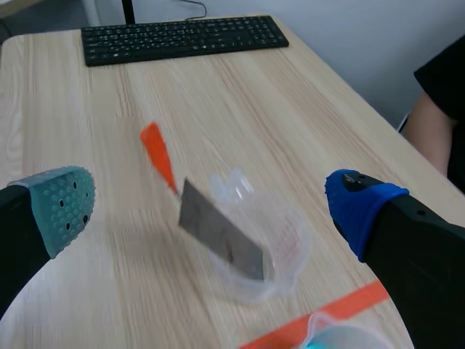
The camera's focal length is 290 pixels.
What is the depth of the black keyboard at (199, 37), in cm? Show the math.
Physical span ≈ 41.9 cm
Endpoints: (83, 47), (281, 30)
Span in the image = √((281 - 83)² + (47 - 30)²) = 199 px
Depth = focal length · physical span / span in the image = 290 · 41.9 / 199 = 61.1 cm
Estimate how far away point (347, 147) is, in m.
0.455
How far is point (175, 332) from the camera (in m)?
0.272
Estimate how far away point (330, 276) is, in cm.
32.1
